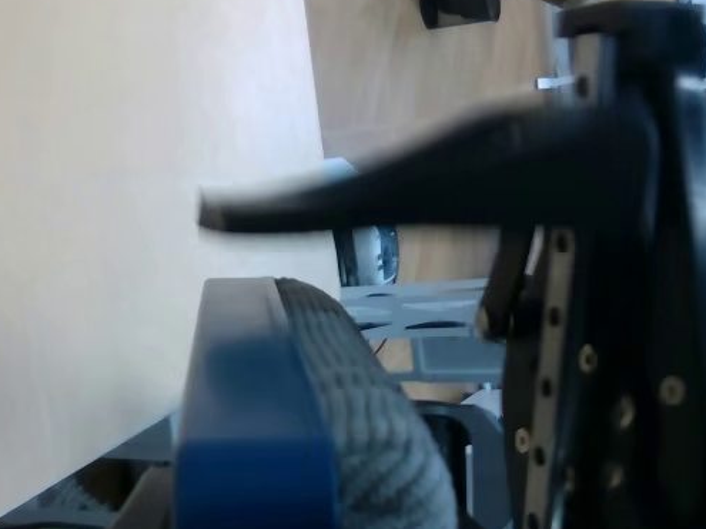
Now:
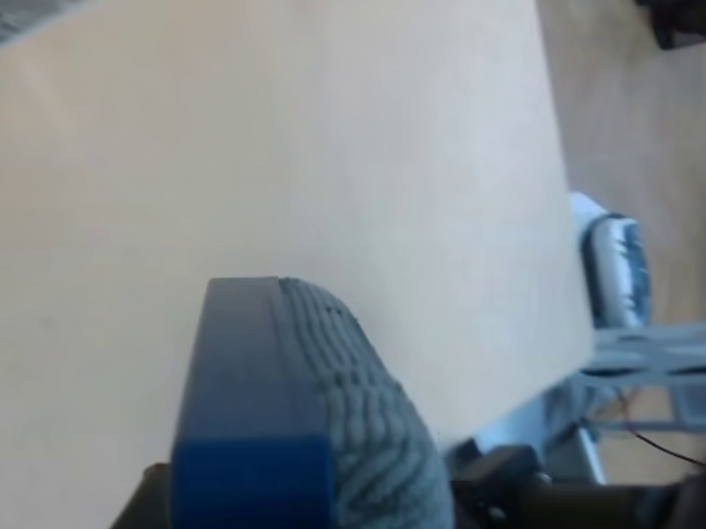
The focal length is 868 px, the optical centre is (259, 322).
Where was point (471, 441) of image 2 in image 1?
hidden
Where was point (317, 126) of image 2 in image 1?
[66, 59]
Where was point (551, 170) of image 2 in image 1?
[307, 130]
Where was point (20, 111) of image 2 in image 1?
out of view
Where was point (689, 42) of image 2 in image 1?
[452, 22]
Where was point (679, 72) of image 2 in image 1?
[440, 52]
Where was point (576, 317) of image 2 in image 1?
[325, 273]
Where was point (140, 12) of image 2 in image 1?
out of view
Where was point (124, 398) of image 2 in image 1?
out of view
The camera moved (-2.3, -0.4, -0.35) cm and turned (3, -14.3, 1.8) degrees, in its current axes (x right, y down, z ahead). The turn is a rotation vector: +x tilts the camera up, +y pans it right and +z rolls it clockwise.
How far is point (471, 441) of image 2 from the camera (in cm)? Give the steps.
Same point in image 1: hidden, so can't triangulate
Estimated depth ≈ 67.7 cm
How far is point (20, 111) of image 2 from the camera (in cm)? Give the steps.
Same point in image 1: out of view, so can't triangulate
Estimated depth ≈ 41.1 cm
